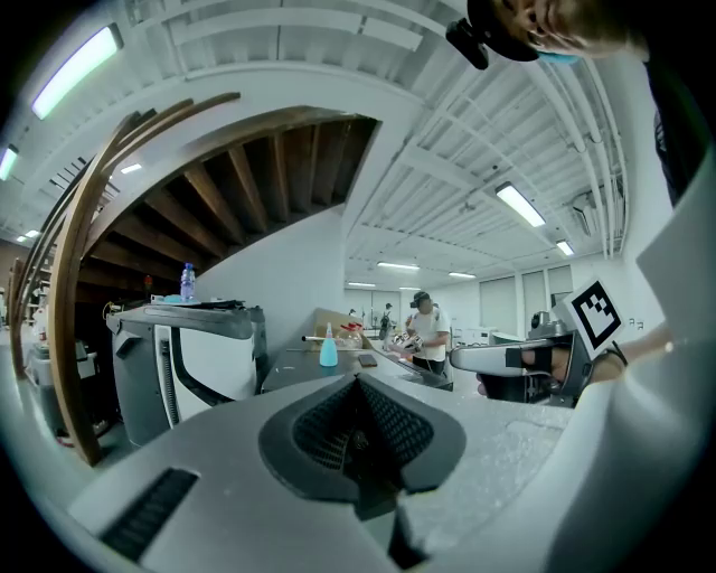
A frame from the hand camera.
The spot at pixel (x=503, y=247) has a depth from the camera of 3.1m.
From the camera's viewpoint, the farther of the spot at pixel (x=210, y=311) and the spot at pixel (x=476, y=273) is the spot at pixel (x=476, y=273).
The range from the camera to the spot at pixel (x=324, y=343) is 0.8m.
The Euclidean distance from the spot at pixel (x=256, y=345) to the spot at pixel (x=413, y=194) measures 2.5m.
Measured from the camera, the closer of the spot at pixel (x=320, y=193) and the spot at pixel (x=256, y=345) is the spot at pixel (x=256, y=345).
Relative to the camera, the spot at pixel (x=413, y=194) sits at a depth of 2.0m.
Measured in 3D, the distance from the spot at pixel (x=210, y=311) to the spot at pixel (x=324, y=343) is 0.5m.
